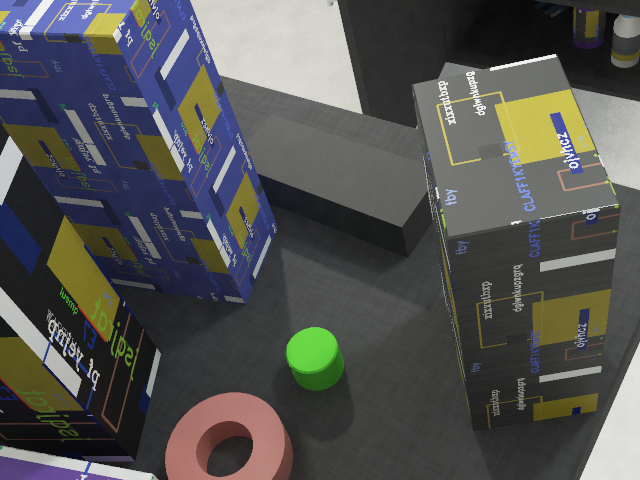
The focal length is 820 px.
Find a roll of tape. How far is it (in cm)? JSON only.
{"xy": [222, 426], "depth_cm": 45.6}
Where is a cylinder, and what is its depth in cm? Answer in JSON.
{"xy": [315, 358], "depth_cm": 46.1}
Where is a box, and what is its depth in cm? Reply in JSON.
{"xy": [519, 238], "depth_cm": 31.3}
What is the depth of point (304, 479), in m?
0.44
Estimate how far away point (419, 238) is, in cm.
52.4
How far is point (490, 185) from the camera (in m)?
0.32
